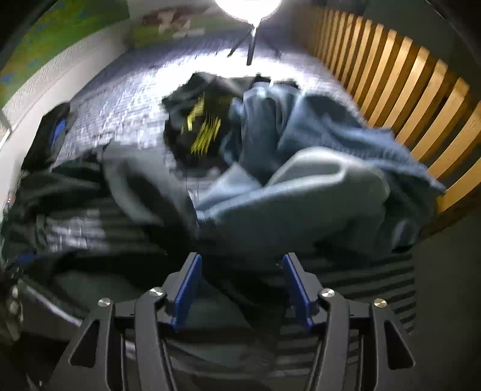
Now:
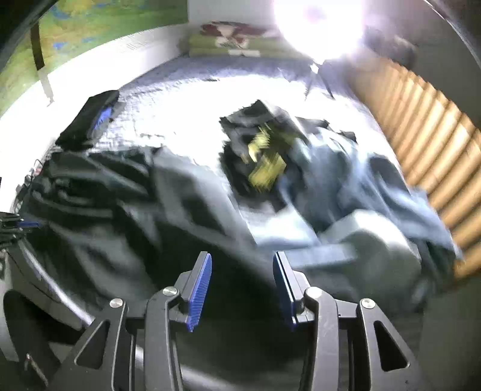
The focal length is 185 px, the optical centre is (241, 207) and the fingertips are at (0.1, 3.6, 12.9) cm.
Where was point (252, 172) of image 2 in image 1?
[194, 142]
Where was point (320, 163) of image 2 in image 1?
[251, 114]
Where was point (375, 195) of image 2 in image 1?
[320, 134]
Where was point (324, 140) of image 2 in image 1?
[256, 92]
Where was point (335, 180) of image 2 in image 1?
[271, 128]
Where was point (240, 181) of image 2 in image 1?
[185, 153]
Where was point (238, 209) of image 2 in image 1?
[183, 180]
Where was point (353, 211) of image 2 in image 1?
[296, 152]
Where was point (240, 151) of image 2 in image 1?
[180, 125]
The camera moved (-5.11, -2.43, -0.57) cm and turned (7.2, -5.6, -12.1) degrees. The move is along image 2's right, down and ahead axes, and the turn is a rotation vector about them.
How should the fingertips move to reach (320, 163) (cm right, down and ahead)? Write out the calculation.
In image 1: (251, 114)
Lens distortion: too large to triangulate
Estimated depth ≈ 23.7 cm
Right of the camera ≈ 11.0 cm
Down from the camera ≈ -6.1 cm
Offset = (right, down, depth) − fingertips = (11.0, -6.1, 23.7) − (0.1, 3.6, 12.9) = (10.9, -9.7, 10.8) cm
Between the fingers? no
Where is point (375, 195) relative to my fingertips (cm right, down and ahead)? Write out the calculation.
In image 1: (320, 134)
Lens distortion: too large to triangulate
Estimated depth ≈ 20.8 cm
Right of the camera ≈ 18.7 cm
Down from the camera ≈ -1.6 cm
Offset = (right, down, depth) − fingertips = (18.7, -1.6, 20.8) − (0.1, 3.6, 12.9) = (18.6, -5.2, 7.9) cm
Between the fingers? no
